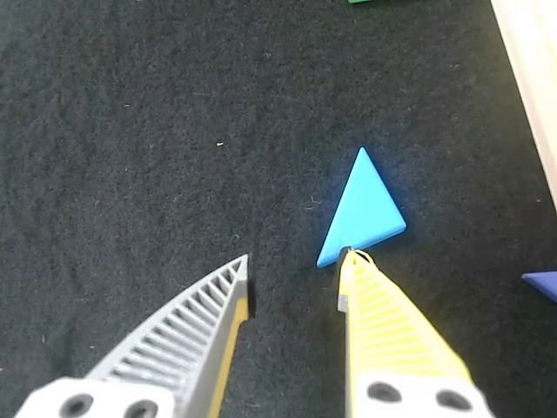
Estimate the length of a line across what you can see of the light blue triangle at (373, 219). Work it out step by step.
Real span ≈ 2.4 cm
Opposite edges: (338, 206), (403, 230)
Span in the image = sqrt((403 - 338)^2 + (230 - 206)^2) = 69 px
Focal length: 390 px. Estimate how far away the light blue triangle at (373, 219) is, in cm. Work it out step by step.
Depth = focal length * real span / span in the image = 390 * 2.4 / 69 = 13.6 cm
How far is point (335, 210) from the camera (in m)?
0.150
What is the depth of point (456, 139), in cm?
14.5
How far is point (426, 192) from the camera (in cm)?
14.4
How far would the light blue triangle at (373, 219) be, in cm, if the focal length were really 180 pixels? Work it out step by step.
Depth = focal length * real span / span in the image = 180 * 2.4 / 69 = 6.3 cm
